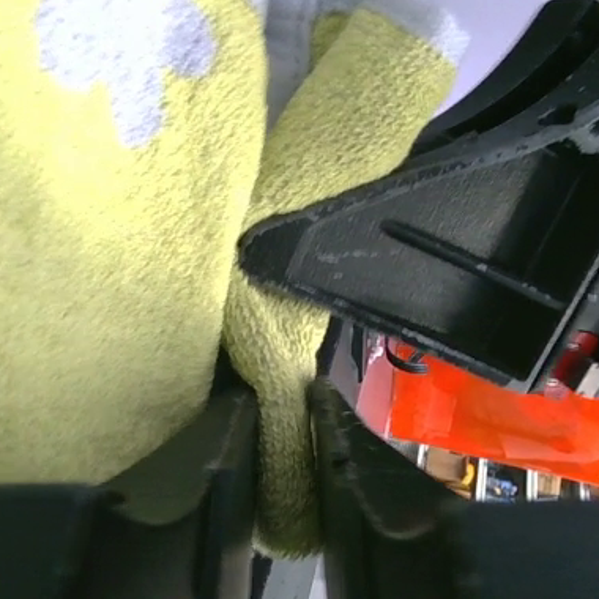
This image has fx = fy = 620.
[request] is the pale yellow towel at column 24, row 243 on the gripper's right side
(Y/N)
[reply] N
